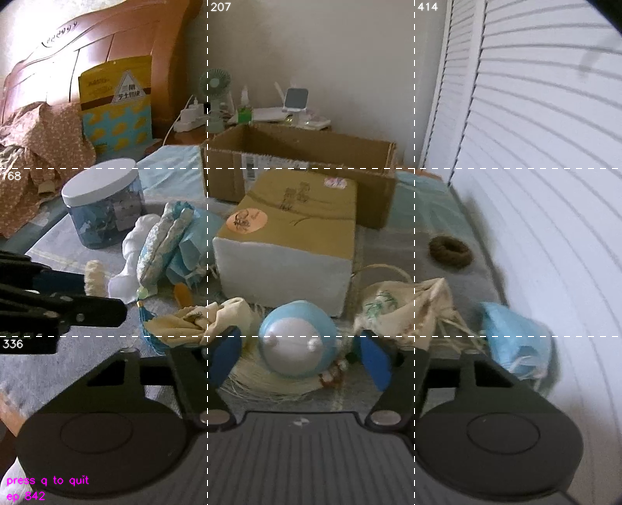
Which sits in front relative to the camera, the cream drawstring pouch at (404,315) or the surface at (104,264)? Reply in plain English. The cream drawstring pouch at (404,315) sits closer.
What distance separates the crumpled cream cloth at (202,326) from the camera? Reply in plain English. 17.0 centimetres, roughly.
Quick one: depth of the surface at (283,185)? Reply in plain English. It's roughly 24.6 centimetres from the lens.
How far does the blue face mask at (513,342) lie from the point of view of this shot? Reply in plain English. Somewhere near 15.2 centimetres.
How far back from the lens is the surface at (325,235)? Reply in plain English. That's 19.3 centimetres.
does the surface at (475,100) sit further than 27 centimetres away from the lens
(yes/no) Yes.
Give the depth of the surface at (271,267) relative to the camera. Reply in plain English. Its depth is about 19.3 centimetres.
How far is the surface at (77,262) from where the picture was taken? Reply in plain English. It's roughly 24.7 centimetres from the lens.
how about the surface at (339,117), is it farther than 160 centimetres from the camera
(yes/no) No.
